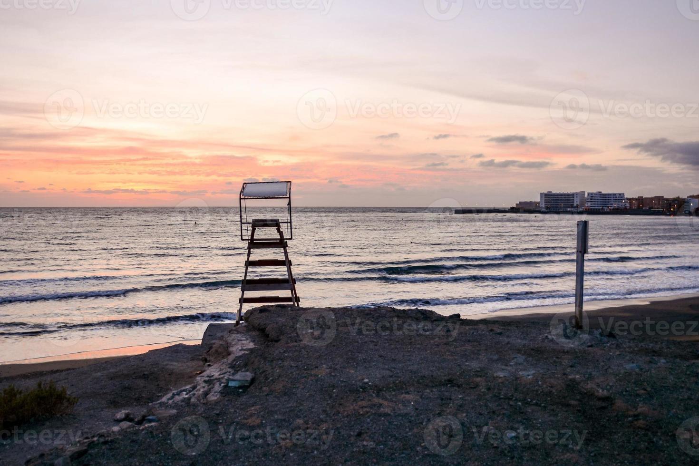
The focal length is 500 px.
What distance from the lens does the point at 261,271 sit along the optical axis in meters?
32.4

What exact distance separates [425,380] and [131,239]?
52741 mm

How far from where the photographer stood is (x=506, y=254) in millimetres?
38656

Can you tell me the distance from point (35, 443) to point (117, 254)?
3509 centimetres

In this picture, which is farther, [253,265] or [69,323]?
[69,323]

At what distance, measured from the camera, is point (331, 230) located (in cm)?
7125

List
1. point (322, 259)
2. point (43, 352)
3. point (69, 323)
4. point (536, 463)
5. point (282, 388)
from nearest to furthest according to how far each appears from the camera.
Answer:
point (536, 463) < point (282, 388) < point (43, 352) < point (69, 323) < point (322, 259)

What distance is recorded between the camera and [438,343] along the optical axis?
856 centimetres

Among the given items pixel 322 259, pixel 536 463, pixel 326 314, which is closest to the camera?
pixel 536 463

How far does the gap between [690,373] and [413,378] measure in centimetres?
365

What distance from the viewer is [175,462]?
501 centimetres

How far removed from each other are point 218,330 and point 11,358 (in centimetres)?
553

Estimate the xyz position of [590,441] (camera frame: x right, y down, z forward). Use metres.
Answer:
(2.48, 2.15, 5.11)

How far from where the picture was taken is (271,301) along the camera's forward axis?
12.6 meters

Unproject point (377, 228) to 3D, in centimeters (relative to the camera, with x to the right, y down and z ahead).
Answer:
(448, -71, 7862)

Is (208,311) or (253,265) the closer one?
(253,265)

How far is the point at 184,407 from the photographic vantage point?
659cm

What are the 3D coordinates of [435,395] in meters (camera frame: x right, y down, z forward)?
(1.09, 2.06, 6.29)

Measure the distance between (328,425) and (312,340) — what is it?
9.66 feet

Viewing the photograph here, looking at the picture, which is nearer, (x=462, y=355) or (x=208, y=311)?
(x=462, y=355)

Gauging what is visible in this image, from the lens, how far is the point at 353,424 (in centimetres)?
566

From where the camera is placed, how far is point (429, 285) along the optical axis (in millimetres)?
24891

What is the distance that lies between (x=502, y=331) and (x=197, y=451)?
6016mm
